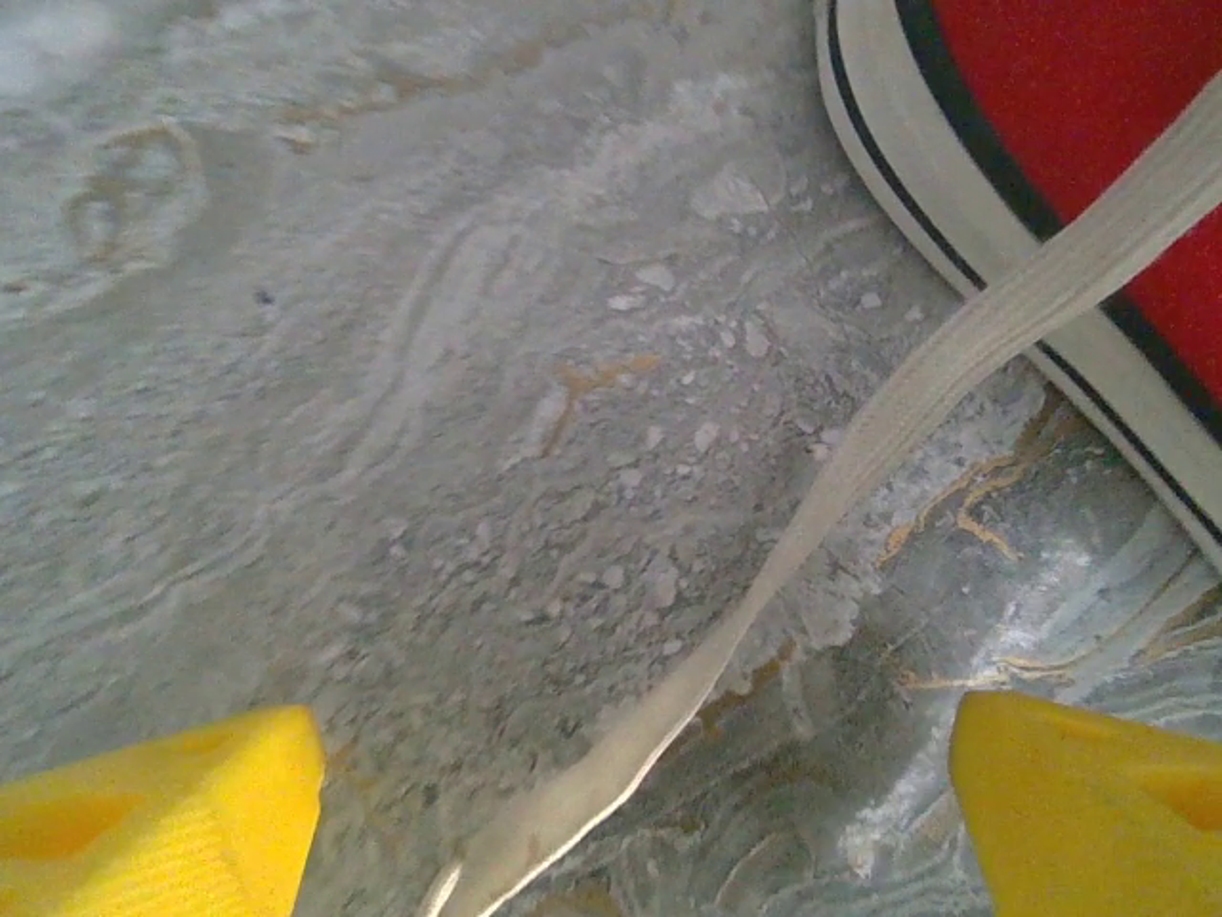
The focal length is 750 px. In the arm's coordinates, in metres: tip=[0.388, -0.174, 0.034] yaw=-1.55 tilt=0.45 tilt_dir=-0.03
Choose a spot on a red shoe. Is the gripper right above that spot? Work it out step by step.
Red shoe: at (986, 115)
Where the gripper would land: (627, 699)
Offset right in the image ≈ 0.039 m
Offset up in the image ≈ 0.072 m
Image right, in the arm's axes = (cos(yaw), sin(yaw)) = (cos(-1.55), sin(-1.55)) = (0.021, -1.000)
Image up, in the arm's axes = (-sin(yaw), cos(yaw)) = (1.000, 0.021)
Move = offset right × image right + offset up × image up = 0.039 × (0.021, -1.000) + 0.072 × (1.000, 0.021) = (0.073, -0.037) m
New position = tip + move = (0.388, -0.174) + (0.073, -0.037) = (0.461, -0.211) m
Distance to move = √(0.073² + (-0.037)²) = 0.082 m
Lined up (within 0.02 m)? 0.082 ≥ 0.02, so no
